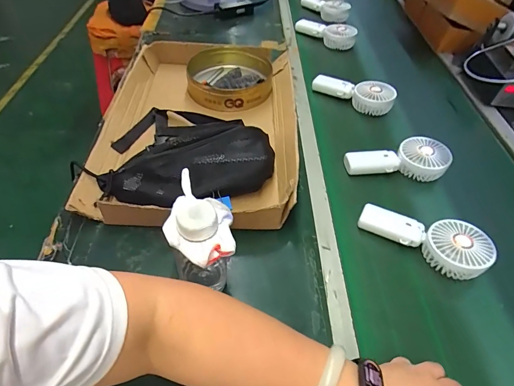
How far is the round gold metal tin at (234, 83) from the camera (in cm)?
75.0
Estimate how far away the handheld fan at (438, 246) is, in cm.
51.0
